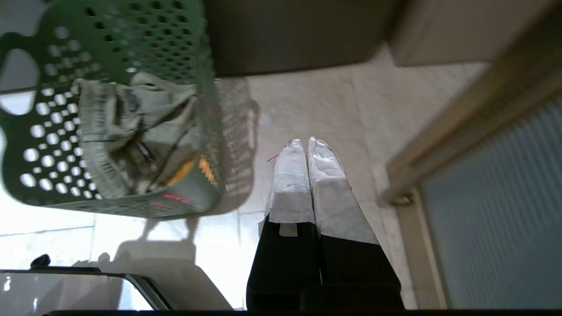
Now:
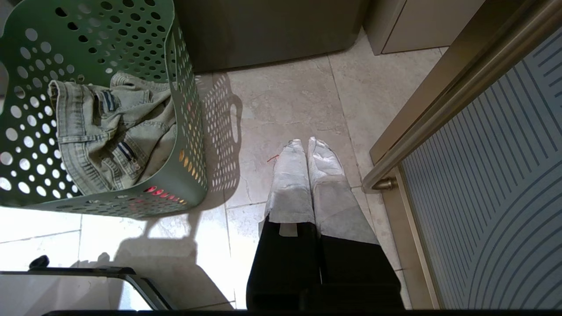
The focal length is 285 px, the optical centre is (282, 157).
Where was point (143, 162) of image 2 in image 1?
[160, 164]
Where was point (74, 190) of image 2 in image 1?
[92, 188]
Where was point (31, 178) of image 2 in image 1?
[52, 175]
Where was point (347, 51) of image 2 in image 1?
[367, 62]
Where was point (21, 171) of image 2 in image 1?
[43, 168]
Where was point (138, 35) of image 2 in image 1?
[164, 37]
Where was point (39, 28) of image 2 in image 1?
[69, 26]
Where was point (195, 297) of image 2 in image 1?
[203, 302]
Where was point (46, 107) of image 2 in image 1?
[70, 104]
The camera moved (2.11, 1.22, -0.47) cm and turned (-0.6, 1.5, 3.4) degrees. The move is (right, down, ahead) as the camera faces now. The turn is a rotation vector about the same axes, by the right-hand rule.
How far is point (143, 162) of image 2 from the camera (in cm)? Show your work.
In image 1: (160, 164)
Lens distortion: small
Corrected for the turn = (160, 164) rotated by (0.6, -1.5, -3.4) degrees = (152, 169)
Parallax in x = 152 - 143 = 9 px, too small to triangulate
Depth: about 59.1 cm
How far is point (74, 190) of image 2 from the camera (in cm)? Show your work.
In image 1: (92, 188)
Lens distortion: small
Corrected for the turn = (92, 188) rotated by (0.6, -1.5, -3.4) degrees = (83, 197)
Parallax in x = 83 - 74 = 9 px, too small to triangulate
Depth: about 53.8 cm
